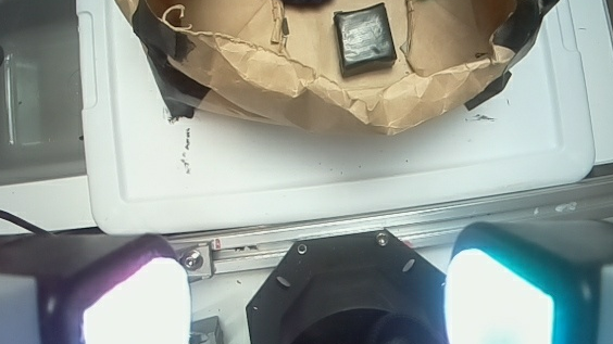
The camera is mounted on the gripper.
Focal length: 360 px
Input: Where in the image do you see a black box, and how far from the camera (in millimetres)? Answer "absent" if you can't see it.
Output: (x=364, y=38), 269 mm
